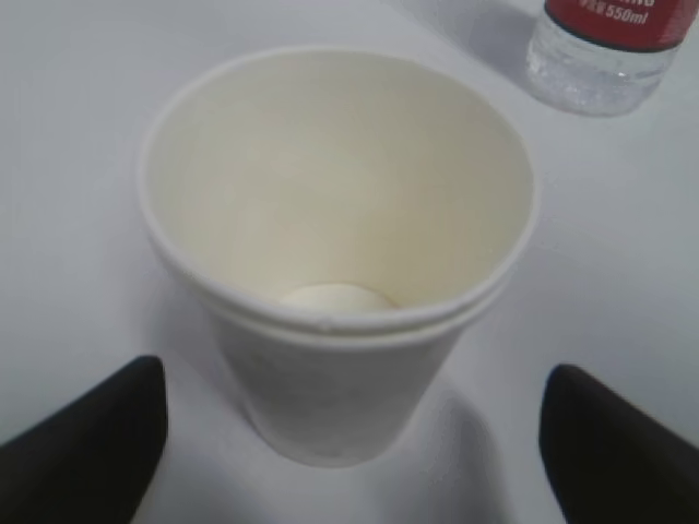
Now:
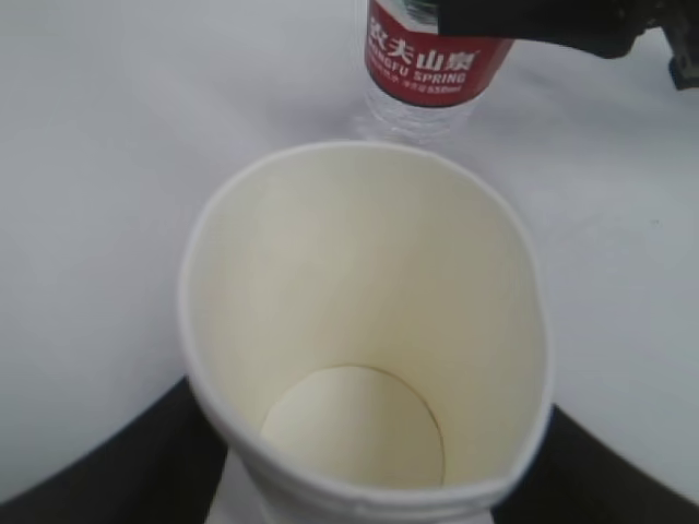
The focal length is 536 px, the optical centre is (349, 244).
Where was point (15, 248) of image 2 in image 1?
[77, 128]
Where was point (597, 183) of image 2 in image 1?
out of view
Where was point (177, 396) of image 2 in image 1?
on the gripper
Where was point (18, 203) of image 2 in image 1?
[80, 90]
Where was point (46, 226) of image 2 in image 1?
[108, 111]
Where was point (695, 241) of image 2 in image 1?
out of view
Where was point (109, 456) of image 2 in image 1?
on the gripper
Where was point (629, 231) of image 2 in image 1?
out of view
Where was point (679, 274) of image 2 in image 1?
out of view
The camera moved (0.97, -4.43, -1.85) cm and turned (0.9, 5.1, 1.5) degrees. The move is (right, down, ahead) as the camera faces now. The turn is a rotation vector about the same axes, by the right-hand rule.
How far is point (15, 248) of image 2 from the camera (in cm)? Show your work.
In image 1: (77, 128)
Lens distortion: small
Without the rotation = (77, 128) rotated by (-0.9, -5.1, -1.5) degrees = (12, 139)
Disparity in y = 139 - 248 = -109 px
Pixels from centre = 139 - 244 = -105 px
Depth = (focal length * move down - pixels from centre * move ahead) / disparity = (536 * (-4.43) - (-105) * (-1.85)) / (-109) = (-2374.48 - 194.25) / (-109) = -2568.73 / (-109) = 23.6 cm
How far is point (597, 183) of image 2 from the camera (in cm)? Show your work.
In image 1: out of view, so can't triangulate
Depth ~ 30.7 cm
